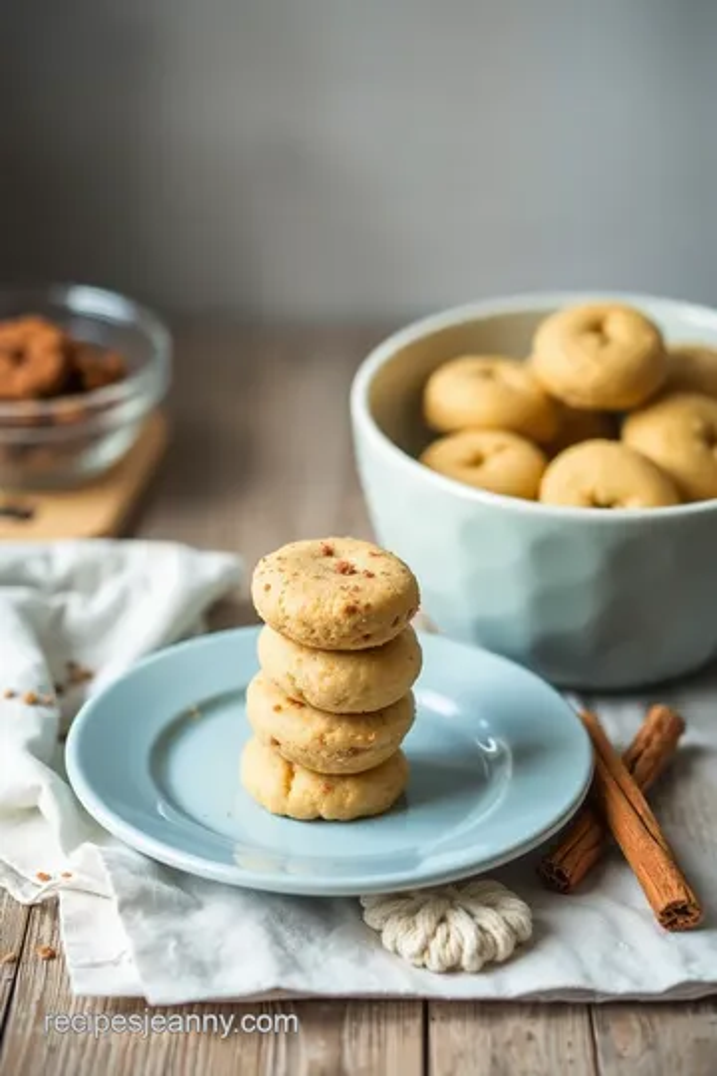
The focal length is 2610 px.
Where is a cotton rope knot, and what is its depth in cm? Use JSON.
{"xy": [451, 925], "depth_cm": 81.6}
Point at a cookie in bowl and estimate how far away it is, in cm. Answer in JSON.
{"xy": [488, 397], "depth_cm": 100.2}
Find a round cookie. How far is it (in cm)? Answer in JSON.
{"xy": [335, 592], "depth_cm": 82.6}
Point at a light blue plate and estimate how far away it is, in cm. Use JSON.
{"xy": [425, 839], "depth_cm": 84.9}
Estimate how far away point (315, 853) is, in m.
0.840
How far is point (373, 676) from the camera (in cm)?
83.7
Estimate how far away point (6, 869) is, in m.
0.869
